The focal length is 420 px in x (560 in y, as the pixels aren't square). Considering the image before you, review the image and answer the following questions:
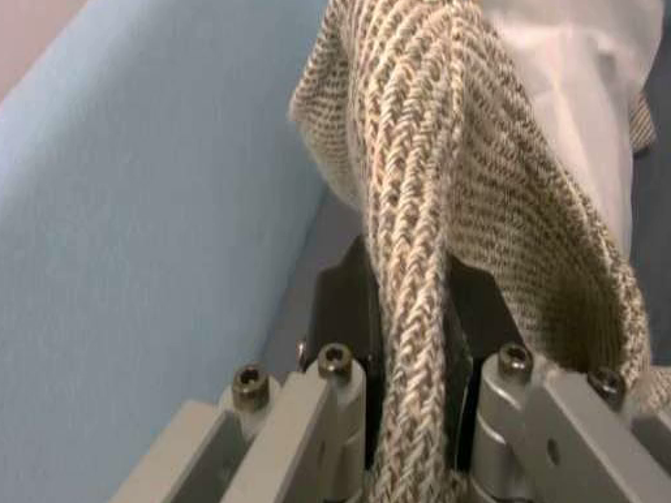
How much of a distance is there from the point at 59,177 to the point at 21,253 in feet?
0.22

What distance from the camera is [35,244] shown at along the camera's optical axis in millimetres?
421

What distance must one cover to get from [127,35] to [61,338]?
0.880 feet

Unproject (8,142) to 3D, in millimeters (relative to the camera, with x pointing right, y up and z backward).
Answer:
(-311, 77, -414)

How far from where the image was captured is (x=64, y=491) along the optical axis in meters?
0.44

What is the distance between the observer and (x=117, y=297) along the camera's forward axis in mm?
484

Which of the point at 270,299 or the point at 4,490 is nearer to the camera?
the point at 4,490

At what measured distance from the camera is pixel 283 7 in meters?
0.68

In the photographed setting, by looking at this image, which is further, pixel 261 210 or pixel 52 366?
pixel 261 210

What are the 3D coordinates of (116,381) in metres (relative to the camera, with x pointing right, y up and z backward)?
(-0.249, -0.111, -0.484)

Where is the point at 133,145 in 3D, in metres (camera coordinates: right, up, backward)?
(-0.234, 0.092, -0.500)

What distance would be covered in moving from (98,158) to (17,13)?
6.84 inches

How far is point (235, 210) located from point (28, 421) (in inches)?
11.91

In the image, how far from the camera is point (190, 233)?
0.56 m

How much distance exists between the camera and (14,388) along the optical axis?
0.41 metres

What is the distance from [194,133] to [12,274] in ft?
0.78

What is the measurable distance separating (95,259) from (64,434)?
5.49 inches

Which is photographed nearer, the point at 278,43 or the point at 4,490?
the point at 4,490

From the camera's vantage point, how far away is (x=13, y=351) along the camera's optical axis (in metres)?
0.41

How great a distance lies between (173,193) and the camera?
53.9 cm

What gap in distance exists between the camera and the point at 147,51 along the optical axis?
1.702 feet
